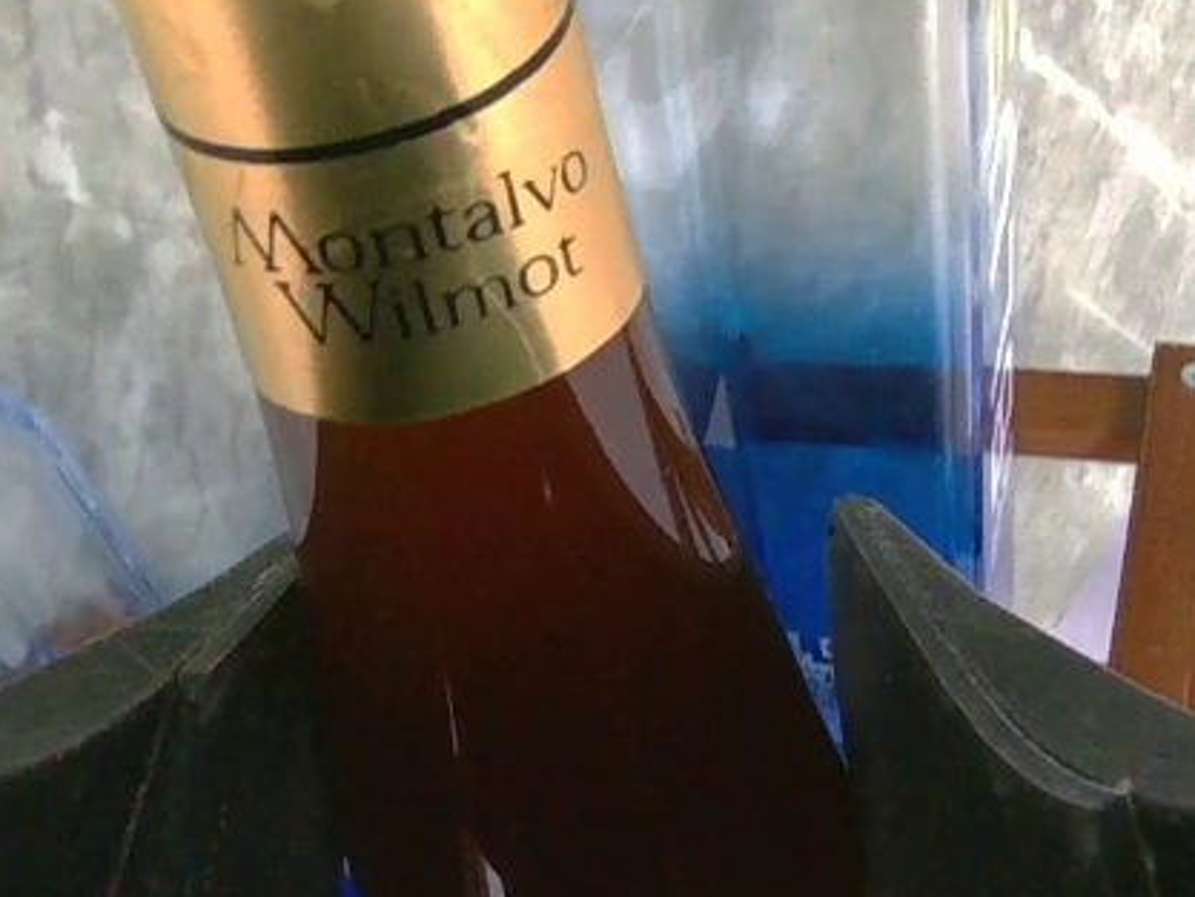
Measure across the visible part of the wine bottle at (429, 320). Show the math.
Actual span ≈ 3.2 cm
Endpoints: (253, 374), (637, 258)
Span in the image = sqrt((637 - 253)^2 + (374 - 258)^2) = 401 px
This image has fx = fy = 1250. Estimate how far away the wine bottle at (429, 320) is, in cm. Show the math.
Depth = focal length * actual span / span in the image = 1250 * 3.2 / 401 = 10.0 cm
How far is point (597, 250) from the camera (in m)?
0.10
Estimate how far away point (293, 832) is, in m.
0.11
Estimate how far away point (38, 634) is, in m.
0.17
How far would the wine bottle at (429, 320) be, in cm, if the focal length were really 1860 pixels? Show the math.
Depth = focal length * actual span / span in the image = 1860 * 3.2 / 401 = 14.8 cm
